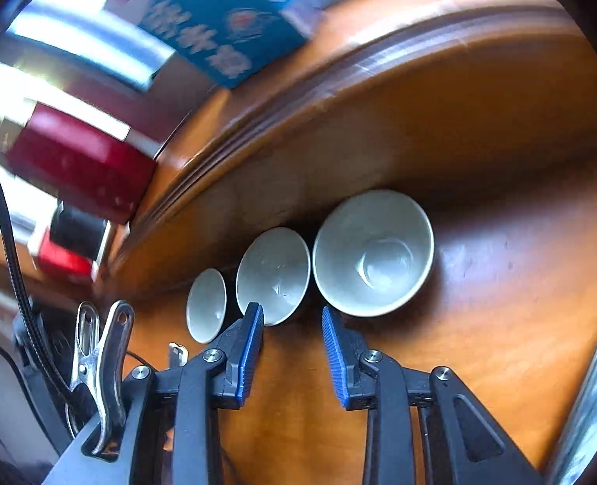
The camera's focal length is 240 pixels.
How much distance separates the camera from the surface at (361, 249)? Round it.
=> Approximately 11cm.
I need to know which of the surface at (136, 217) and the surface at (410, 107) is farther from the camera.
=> The surface at (136, 217).
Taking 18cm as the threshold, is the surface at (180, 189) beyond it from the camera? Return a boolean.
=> False
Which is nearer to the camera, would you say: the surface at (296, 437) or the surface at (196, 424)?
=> The surface at (196, 424).
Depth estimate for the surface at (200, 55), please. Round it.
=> Approximately 8cm.
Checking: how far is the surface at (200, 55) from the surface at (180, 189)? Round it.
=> Approximately 7cm.
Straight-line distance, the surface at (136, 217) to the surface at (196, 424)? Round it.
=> Approximately 17cm.
